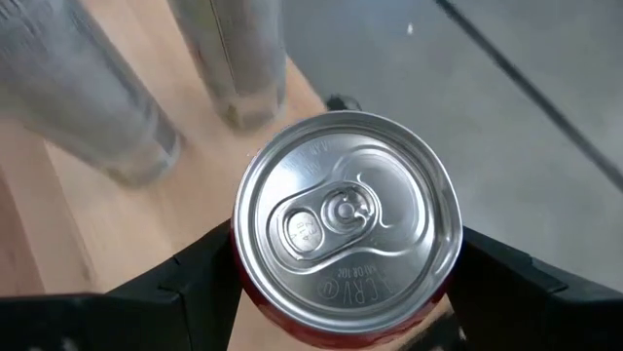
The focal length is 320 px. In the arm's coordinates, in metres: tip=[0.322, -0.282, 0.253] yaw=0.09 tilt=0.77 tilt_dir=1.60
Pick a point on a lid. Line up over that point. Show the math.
Lid: at (348, 229)
Where the gripper would land: (348, 228)
Error right in the image ≈ -0.004 m
Error up in the image ≈ -0.007 m
Image right, in the arm's axes = (cos(yaw), sin(yaw)) = (cos(0.09), sin(0.09)) = (0.996, 0.090)
Image up, in the arm's axes = (-sin(yaw), cos(yaw)) = (-0.090, 0.996)
Move = error right · image right + error up · image up = -0.004 · (0.996, 0.090) + (-0.007) · (-0.090, 0.996) = (-0.003, -0.007) m
New position = tip + move = (0.322, -0.282) + (-0.003, -0.007) = (0.319, -0.289) m
Length of the move = √((-0.003)² + (-0.007)²) = 0.008 m
Lined up before the move (within 0.02 m)? 0.008 < 0.02, so yes
